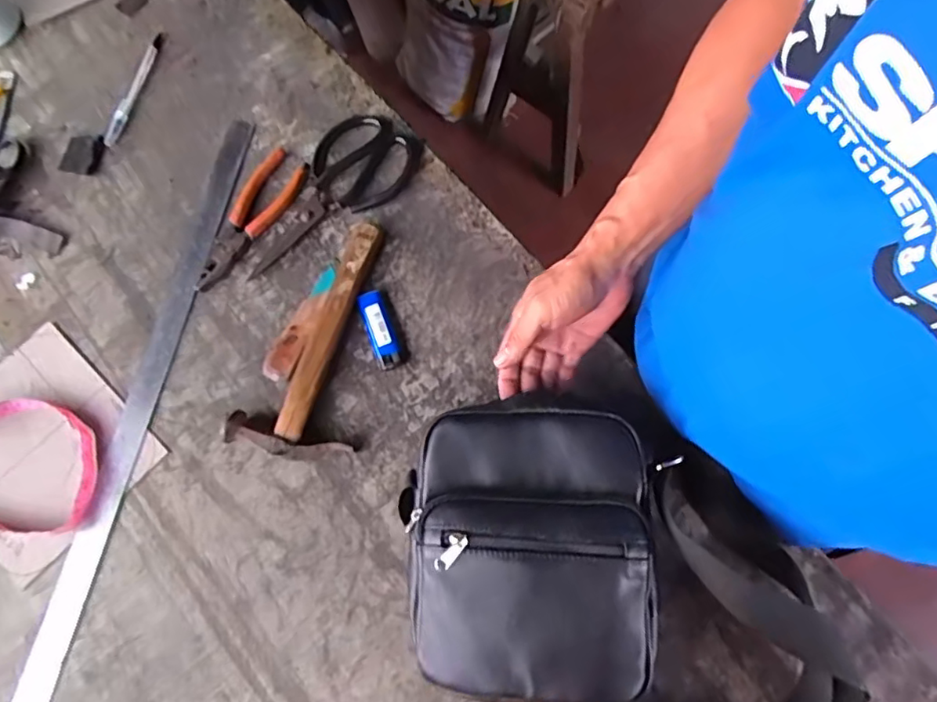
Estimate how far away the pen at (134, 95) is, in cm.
63.6
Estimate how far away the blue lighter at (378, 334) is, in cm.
55.7
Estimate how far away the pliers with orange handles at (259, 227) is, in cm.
58.8
